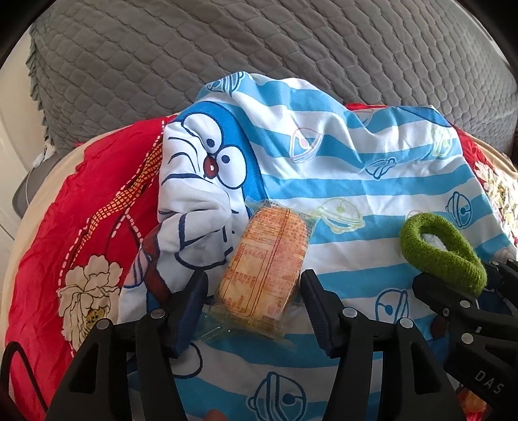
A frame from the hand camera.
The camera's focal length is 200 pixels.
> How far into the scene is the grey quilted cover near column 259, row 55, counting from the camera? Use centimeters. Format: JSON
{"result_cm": 28.1}
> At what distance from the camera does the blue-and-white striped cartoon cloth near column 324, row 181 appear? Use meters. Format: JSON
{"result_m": 0.173}
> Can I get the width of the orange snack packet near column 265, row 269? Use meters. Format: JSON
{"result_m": 0.038}
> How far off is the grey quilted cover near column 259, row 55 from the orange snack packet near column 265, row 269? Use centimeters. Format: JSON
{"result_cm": 38.2}
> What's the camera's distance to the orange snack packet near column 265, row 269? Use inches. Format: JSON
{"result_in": 4.1}
